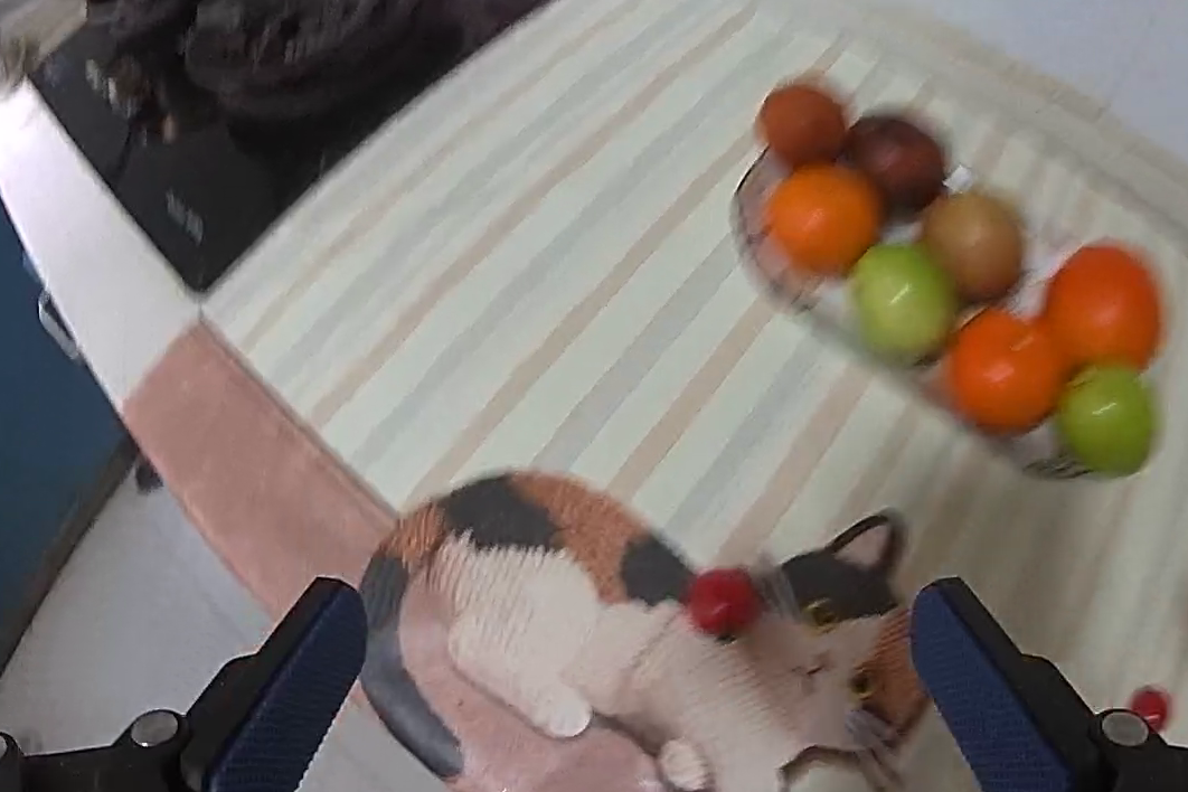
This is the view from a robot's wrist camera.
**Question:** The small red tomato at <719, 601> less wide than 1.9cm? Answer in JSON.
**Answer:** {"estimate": false}

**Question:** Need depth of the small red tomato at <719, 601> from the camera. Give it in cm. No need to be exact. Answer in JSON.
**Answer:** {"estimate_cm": 29}

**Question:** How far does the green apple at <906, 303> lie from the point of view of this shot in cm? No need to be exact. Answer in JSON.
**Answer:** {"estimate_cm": 32}

